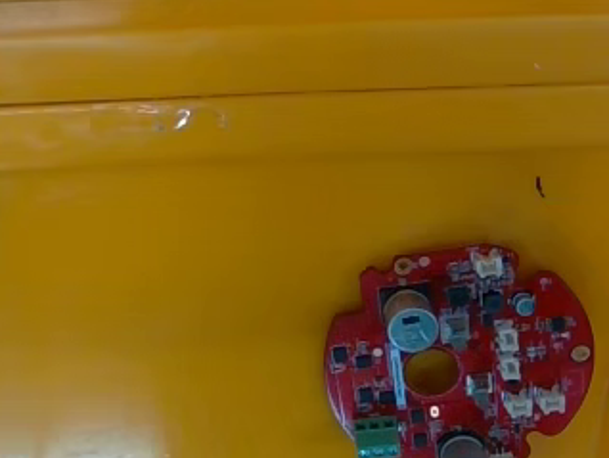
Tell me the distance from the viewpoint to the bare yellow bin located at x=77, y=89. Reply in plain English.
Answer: Seen from the camera, the bare yellow bin located at x=77, y=89 lies at a depth of 169 millimeters.
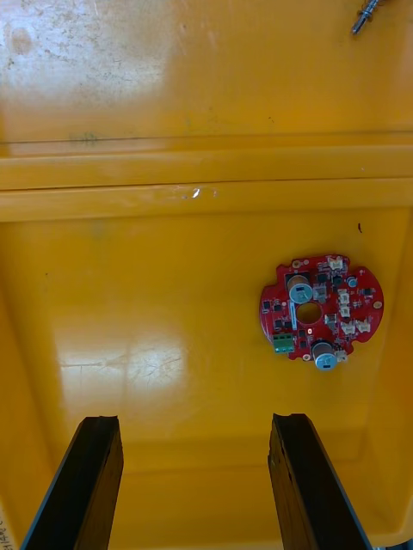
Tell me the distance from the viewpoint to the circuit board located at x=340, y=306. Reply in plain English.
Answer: Seen from the camera, the circuit board located at x=340, y=306 lies at a depth of 249 millimeters.
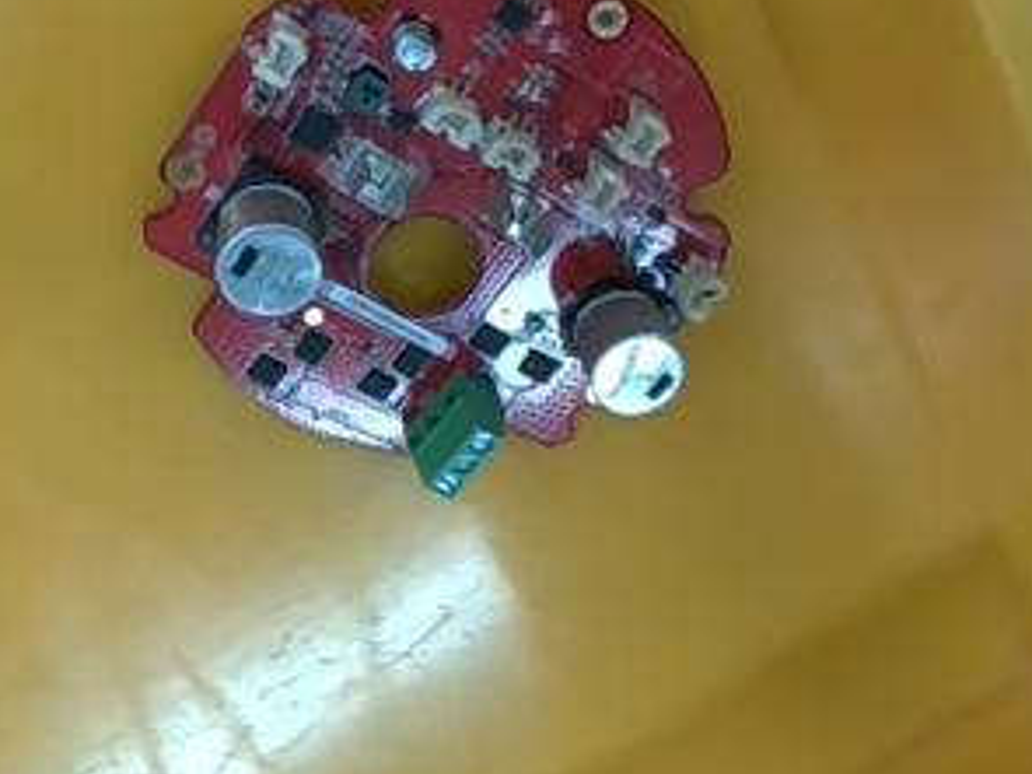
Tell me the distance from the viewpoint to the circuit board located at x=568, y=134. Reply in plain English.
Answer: Seen from the camera, the circuit board located at x=568, y=134 lies at a depth of 217 millimeters.
